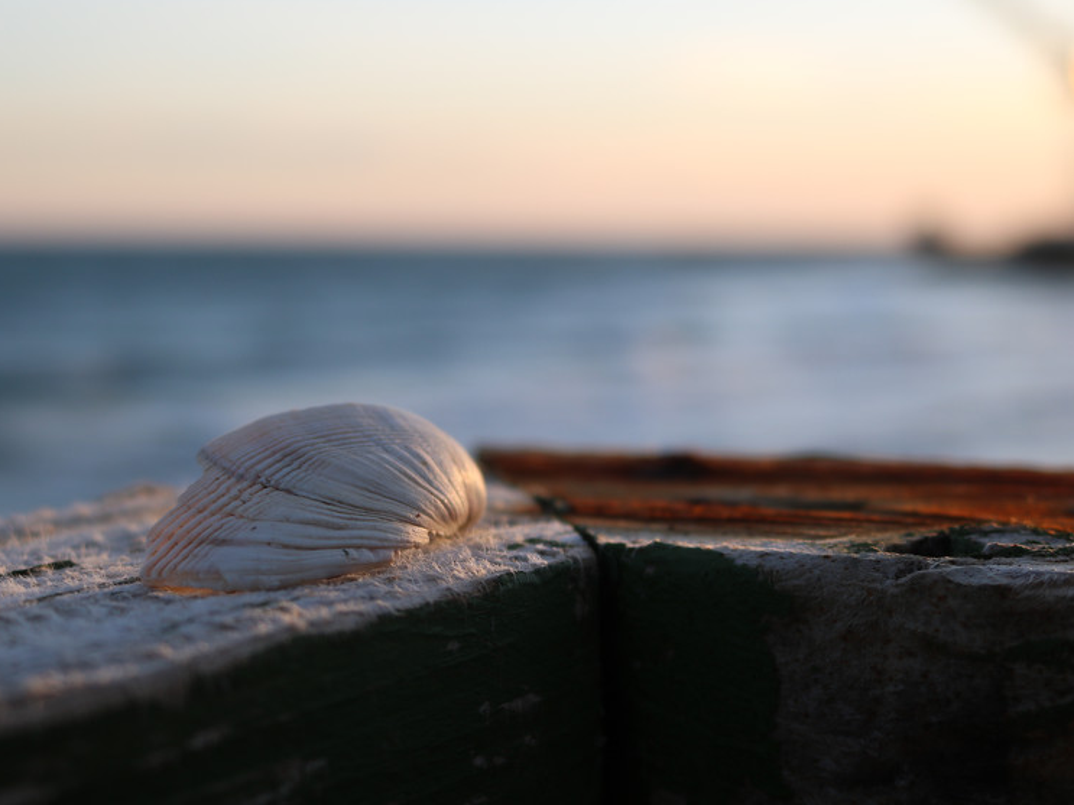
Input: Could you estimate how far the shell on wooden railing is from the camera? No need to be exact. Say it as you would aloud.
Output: Seven inches
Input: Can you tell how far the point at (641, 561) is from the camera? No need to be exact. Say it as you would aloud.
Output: Seven inches
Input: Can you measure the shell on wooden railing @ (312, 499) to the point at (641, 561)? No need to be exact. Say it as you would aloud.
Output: Two inches
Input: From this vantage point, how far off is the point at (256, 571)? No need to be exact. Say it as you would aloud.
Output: Seven inches
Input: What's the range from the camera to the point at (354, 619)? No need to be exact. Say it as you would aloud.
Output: Six inches
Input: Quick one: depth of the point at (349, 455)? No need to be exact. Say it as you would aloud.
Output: Seven inches
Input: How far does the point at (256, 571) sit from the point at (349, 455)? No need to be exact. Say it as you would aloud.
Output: One inch
